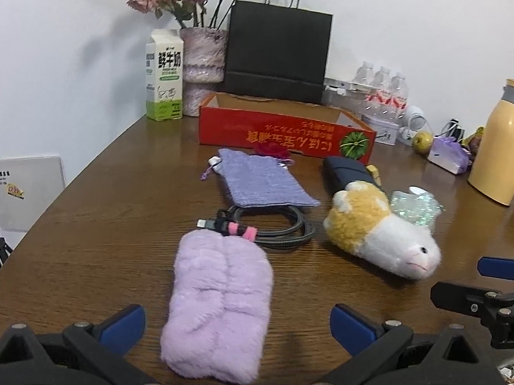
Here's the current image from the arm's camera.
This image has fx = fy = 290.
The plush toy, as compared with the lilac fluffy towel at column 215, row 329, is found further to the right in the image.
Compared with the lilac fluffy towel at column 215, row 329, the plush toy is, in distance from the camera, farther.
Looking at the image, the box at column 230, row 120 is positioned relative to the plush toy in this vertical direction: up.
